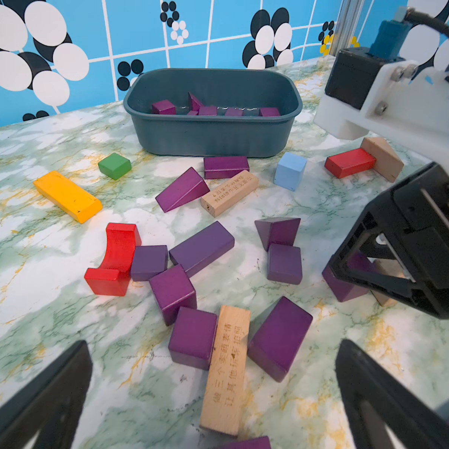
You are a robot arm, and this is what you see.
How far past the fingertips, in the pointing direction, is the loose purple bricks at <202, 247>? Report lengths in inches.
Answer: 5.6 in.
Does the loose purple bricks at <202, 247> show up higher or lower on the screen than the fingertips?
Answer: Higher.
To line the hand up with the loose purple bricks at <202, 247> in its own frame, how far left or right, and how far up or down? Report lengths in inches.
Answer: 0.2 in to the left and 2.1 in down.
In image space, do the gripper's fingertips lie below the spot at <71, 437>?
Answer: No.
